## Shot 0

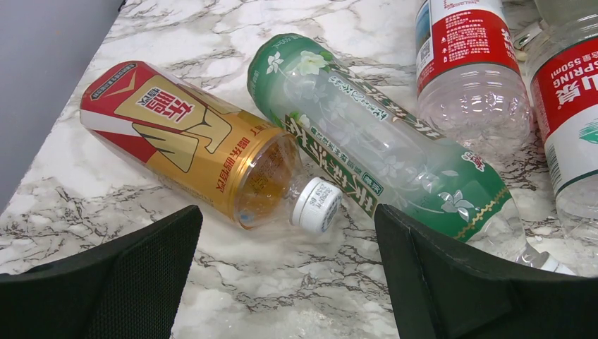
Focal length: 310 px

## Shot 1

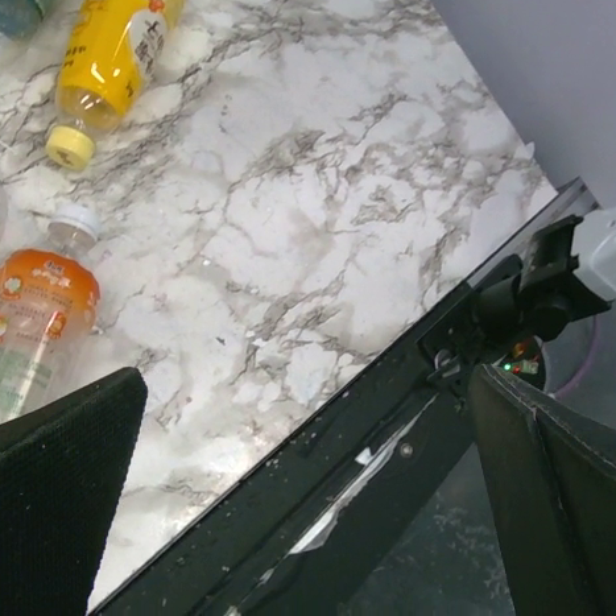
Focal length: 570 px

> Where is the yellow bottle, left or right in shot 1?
Left.
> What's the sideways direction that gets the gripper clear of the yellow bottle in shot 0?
Right.
